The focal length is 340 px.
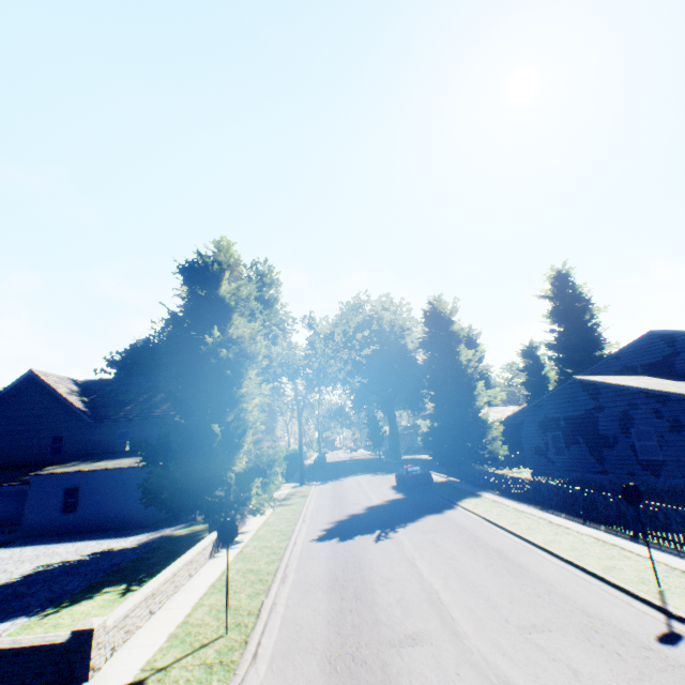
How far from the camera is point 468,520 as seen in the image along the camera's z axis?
1602 cm

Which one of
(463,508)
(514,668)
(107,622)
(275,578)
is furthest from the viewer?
(463,508)

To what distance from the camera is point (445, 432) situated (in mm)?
25953

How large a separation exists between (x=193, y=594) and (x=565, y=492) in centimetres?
1556

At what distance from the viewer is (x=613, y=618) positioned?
24.0ft

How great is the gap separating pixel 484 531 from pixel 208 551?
36.0 ft

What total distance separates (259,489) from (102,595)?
621cm

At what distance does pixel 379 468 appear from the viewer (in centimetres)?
4506

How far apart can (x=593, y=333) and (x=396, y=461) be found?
1245 inches

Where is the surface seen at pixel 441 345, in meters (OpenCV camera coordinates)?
(8.55, 0.23, 29.56)

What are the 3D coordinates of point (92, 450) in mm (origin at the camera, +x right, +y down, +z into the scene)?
(-19177, 8254, 26281)

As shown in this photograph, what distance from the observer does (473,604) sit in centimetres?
833

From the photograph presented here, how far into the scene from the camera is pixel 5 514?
81.7ft

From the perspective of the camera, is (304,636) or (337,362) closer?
(304,636)

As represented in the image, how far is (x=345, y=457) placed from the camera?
253 ft

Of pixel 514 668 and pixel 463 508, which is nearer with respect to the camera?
pixel 514 668

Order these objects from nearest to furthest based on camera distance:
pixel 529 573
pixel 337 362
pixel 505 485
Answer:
pixel 529 573, pixel 505 485, pixel 337 362

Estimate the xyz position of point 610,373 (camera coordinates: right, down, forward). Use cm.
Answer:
(2226, 253, 2844)

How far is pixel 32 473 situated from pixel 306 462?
5017 centimetres

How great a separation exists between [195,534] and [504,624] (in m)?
15.3

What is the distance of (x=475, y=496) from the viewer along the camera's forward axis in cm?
2109

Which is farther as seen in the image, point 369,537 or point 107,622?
point 369,537

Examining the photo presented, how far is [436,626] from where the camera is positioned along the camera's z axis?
24.6ft
